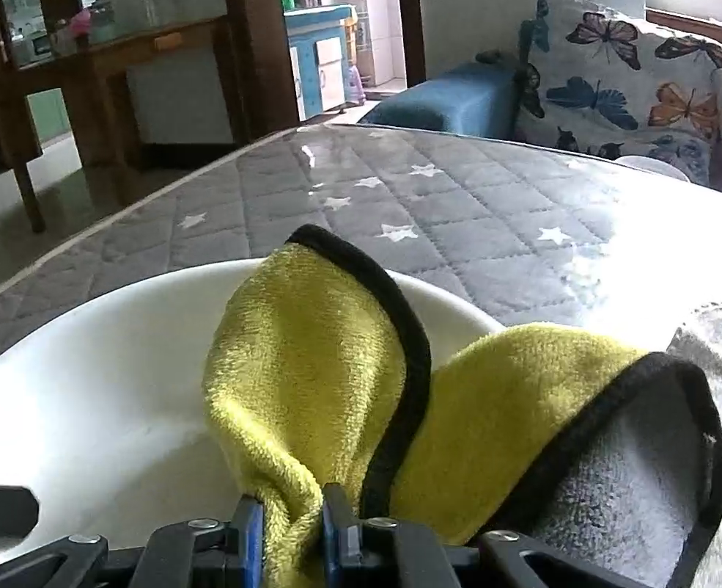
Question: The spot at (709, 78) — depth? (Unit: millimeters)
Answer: Approximately 1233 mm.

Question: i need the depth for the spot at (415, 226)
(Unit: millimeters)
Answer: The camera is 366 mm from the spot at (415, 226).

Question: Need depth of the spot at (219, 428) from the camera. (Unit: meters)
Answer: Looks like 0.140 m.

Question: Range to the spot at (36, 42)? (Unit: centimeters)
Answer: Close to 336.1 cm.

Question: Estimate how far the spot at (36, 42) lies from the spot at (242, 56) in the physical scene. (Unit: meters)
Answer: My estimate is 2.420 m.

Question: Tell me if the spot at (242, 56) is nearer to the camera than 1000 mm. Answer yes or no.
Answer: no

